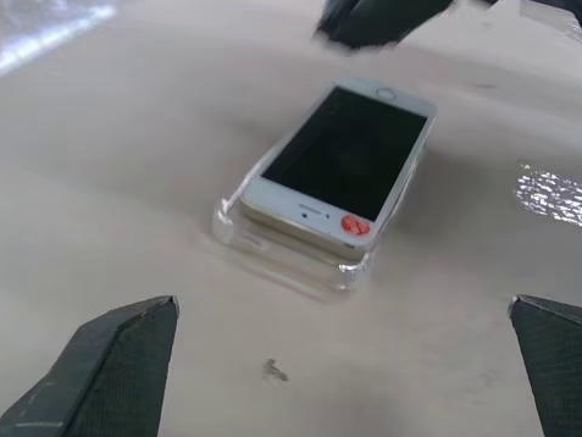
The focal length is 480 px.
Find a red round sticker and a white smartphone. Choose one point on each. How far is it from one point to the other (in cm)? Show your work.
Red round sticker: pixel (354, 225), depth: about 18.1 cm
White smartphone: pixel (330, 187), depth: about 19.5 cm
Difference in the image plane: about 1.9 cm
Depth difference = 19.5 - 18.1 = 1.4 cm
Distance = sqrt(difference in the image plane^2 + depth difference^2) = sqrt(1.9^2 + 1.4^2) = 2.4 cm
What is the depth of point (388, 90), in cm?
25.9
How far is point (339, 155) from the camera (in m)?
0.211
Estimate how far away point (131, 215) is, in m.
0.175
